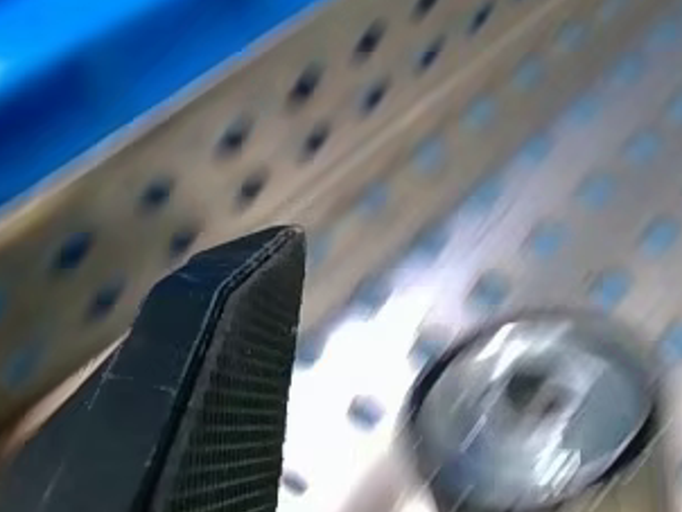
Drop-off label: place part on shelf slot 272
> point 461,84 further than 0.08 m from cam
Yes.
> In this picture, how far from the camera is the spot near 538,456, in m?
0.124
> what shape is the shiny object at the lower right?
It has a rounded, roughly circular outline.
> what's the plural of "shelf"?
The plural of "shelf" is "shelves".
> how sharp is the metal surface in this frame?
Blurry, looks like motion blur
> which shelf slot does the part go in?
The part goes in shelf slot 272.
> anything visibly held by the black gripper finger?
Nothing visible
